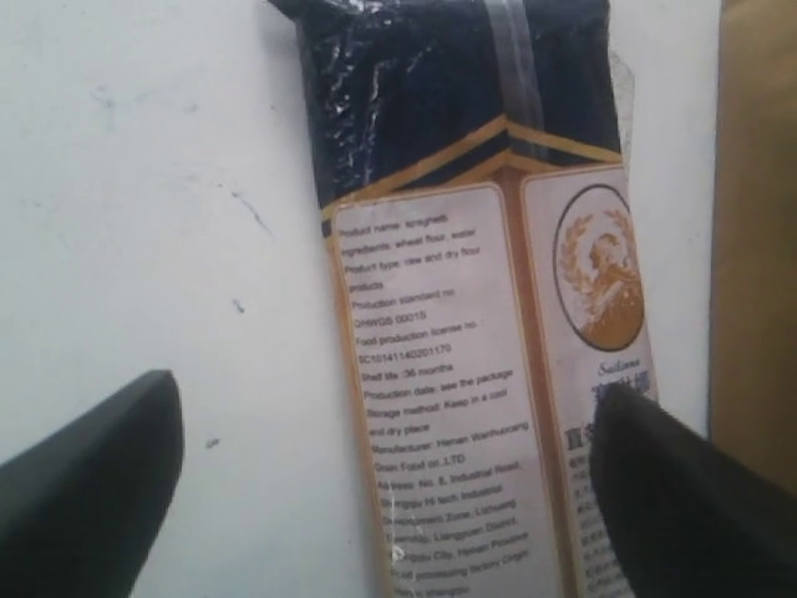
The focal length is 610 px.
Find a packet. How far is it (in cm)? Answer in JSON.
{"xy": [477, 229], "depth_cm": 15.2}
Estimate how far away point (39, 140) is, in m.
0.150
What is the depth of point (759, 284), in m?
0.194
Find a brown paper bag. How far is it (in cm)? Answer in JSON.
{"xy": [754, 293], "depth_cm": 19.5}
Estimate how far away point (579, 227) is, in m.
0.160
